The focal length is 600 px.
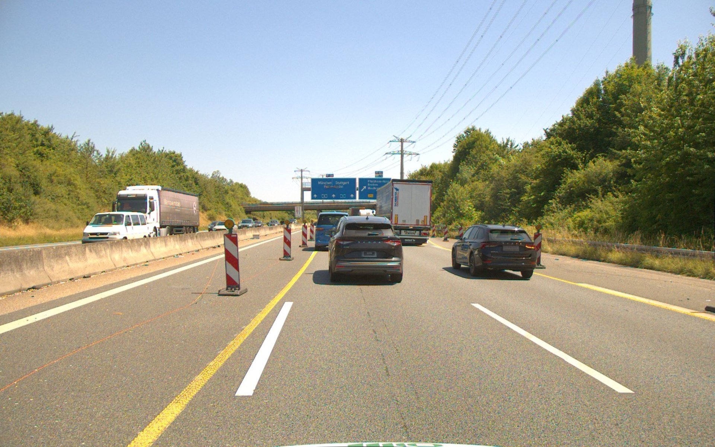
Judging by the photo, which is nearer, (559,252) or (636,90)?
(559,252)

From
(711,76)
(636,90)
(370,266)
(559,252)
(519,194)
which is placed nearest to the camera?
(370,266)

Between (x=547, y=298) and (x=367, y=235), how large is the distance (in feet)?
14.1

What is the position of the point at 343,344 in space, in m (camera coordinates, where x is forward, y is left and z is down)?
(7.42, 0.25, 1.47)

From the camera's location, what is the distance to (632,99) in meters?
40.7

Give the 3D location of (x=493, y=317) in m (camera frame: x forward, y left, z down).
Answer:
(9.83, -2.13, 1.52)

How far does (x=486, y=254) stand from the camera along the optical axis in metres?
16.2

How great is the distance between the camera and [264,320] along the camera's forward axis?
913 centimetres

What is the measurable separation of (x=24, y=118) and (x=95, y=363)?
7243cm

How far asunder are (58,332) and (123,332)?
35.1 inches

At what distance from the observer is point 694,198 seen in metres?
26.1

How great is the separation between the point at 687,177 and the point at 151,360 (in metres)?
23.4

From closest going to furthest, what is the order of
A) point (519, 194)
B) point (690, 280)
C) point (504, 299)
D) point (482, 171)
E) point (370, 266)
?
1. point (504, 299)
2. point (370, 266)
3. point (690, 280)
4. point (519, 194)
5. point (482, 171)

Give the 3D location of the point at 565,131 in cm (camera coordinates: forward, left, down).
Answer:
(4633, -1561, -651)

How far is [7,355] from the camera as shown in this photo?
669 cm

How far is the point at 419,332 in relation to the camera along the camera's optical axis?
27.4ft

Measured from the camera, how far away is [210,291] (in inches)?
497

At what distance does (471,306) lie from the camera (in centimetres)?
1100

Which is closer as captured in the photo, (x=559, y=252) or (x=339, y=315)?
(x=339, y=315)

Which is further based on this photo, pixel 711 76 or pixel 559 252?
pixel 559 252

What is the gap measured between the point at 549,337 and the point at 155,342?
201 inches

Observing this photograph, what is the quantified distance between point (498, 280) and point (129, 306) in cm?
955

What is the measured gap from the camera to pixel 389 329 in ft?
27.8
